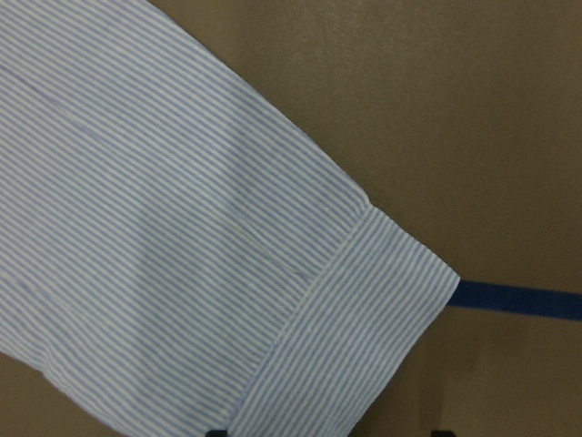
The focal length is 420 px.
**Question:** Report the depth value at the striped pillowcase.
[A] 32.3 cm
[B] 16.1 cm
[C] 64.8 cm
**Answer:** [B]

